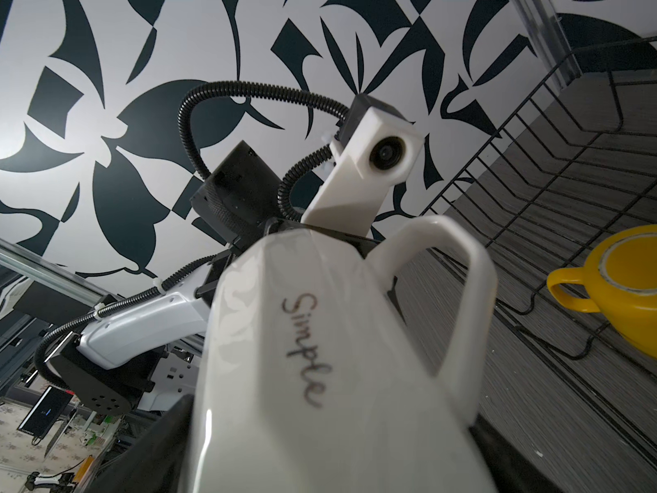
Estimate the camera's range to point (125,97). In centimetres, please.
48.2 cm
Does point (98,467) appear deeper in the image than point (465,427)? (Y/N)
Y
Please verify whether the lens is less than 60 cm from point (557,397). (Y/N)
Y
At what distance from the camera does point (125,113) appear? In centimetres, please.
49.2 cm
Give me the range from the camera to point (36,291). In centimetres, please.
61.7 cm
Say the depth of point (616,418). In centimetres, please.
26.7 cm
